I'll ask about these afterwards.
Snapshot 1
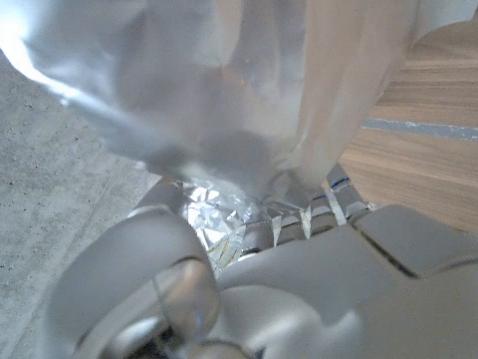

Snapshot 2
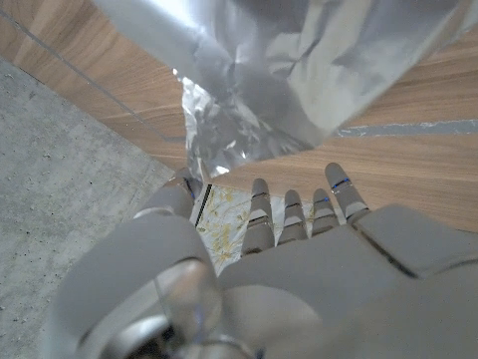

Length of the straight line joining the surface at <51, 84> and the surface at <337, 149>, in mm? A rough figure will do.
630 mm
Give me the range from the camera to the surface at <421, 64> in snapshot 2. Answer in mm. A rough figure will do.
161 mm
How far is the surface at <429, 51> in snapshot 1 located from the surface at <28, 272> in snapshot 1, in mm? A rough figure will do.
889 mm
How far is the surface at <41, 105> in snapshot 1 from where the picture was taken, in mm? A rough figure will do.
581 mm
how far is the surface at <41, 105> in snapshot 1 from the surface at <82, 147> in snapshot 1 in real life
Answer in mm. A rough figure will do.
120 mm
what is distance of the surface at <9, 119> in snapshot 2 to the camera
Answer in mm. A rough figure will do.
543 mm
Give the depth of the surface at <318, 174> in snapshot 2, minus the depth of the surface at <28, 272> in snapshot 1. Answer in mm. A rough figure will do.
-237 mm
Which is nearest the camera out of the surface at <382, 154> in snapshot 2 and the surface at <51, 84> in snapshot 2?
The surface at <382, 154> in snapshot 2
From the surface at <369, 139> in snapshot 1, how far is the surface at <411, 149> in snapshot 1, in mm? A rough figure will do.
45 mm
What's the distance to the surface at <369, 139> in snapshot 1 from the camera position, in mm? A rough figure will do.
267 mm
